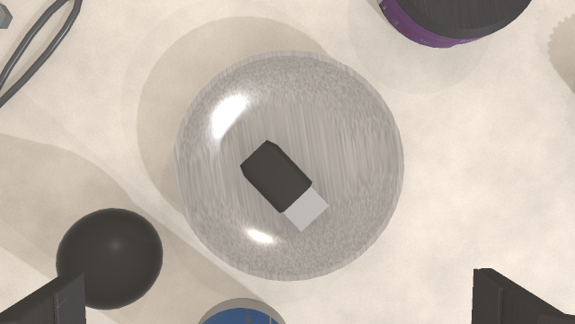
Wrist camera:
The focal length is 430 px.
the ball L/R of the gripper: left
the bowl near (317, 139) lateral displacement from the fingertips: 2 cm right
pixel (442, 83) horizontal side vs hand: right
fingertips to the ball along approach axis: 9 cm
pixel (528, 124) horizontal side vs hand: right
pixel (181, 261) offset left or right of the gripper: 6 cm left
